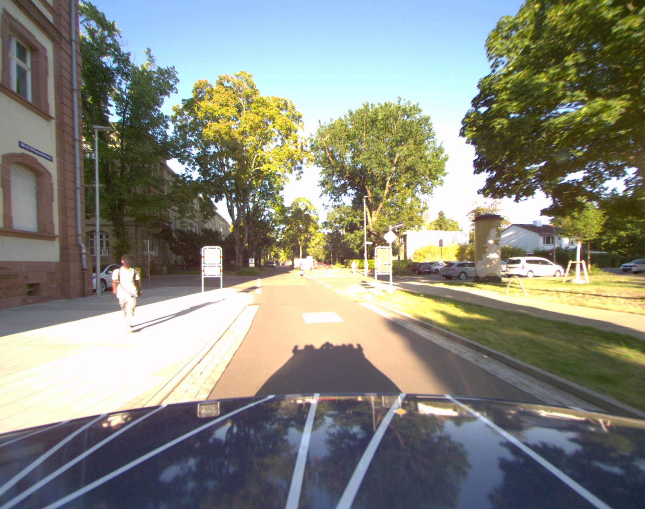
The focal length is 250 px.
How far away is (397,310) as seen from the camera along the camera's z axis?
29.0ft

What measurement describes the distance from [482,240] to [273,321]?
1458 cm

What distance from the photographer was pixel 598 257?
41153 mm

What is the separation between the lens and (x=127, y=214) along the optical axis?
2321cm

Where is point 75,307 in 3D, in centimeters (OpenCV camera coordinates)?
(-879, 188, 875)

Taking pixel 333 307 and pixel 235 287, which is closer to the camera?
pixel 333 307

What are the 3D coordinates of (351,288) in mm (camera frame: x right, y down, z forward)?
(1846, 2213, 16152)

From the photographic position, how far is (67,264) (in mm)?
9489

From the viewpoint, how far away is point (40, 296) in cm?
853

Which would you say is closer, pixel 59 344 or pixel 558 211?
pixel 59 344

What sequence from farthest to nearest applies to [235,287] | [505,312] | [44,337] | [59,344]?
[235,287] > [505,312] > [44,337] > [59,344]

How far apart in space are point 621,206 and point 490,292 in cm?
526

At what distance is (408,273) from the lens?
93.2 ft

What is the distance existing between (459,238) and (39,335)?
151 feet

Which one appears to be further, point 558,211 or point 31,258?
point 558,211

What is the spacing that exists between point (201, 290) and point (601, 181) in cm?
1953

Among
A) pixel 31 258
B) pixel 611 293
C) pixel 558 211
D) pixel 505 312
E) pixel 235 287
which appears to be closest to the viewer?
pixel 505 312

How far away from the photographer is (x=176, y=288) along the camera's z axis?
1728cm

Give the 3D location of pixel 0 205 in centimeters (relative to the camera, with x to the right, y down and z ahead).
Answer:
(-964, -146, 748)

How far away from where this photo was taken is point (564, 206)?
31.5ft

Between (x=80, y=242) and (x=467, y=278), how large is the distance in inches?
930

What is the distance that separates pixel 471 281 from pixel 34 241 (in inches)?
928

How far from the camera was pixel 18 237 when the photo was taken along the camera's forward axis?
25.7 feet
